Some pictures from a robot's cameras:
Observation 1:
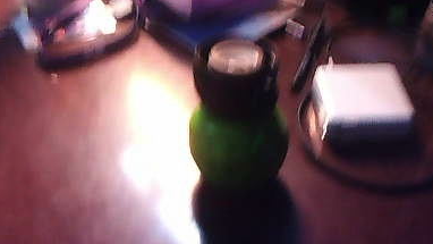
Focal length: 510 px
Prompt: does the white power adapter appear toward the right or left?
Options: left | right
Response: right

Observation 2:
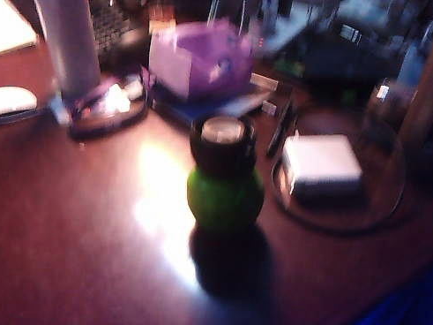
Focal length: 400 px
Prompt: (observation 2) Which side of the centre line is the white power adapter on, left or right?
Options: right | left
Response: right

